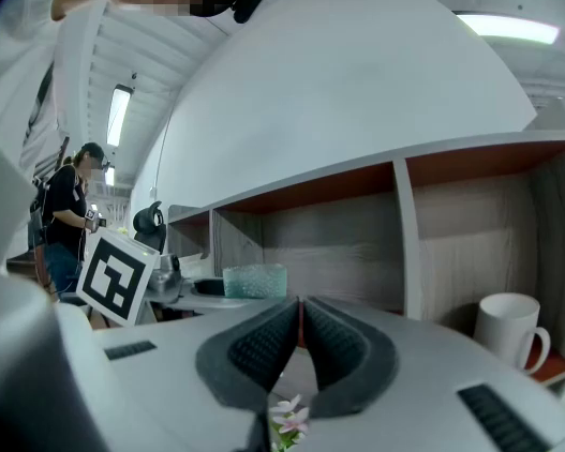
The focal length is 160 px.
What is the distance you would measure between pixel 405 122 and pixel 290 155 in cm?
25.1

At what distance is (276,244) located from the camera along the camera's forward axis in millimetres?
372

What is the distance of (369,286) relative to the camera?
0.25 meters

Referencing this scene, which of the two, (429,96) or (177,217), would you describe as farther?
(177,217)

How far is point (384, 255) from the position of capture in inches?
9.27

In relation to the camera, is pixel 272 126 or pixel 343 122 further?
pixel 272 126

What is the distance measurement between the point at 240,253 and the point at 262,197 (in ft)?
0.50

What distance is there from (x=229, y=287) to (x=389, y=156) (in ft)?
0.67

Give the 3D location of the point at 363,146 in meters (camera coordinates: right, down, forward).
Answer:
(0.149, -0.148, 0.256)

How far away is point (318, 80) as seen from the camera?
0.31m

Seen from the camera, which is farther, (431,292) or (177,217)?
(177,217)

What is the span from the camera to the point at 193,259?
43.2 cm

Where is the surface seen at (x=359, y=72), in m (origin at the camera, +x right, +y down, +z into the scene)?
(0.167, -0.347, 0.250)

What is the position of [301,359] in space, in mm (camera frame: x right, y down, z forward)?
(35, 284, 290)

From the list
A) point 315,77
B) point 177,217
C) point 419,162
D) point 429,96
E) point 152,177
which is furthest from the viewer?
point 152,177

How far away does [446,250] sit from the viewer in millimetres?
174

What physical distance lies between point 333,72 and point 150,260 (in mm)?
498

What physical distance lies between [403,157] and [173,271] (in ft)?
0.85

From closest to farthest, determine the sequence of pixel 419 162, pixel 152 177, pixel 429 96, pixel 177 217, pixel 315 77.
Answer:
1. pixel 419 162
2. pixel 429 96
3. pixel 315 77
4. pixel 177 217
5. pixel 152 177

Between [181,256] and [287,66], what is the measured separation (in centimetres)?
70.7

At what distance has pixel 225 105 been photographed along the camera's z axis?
0.57 metres

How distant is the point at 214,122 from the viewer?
610mm

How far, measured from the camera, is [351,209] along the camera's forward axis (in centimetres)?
27.2
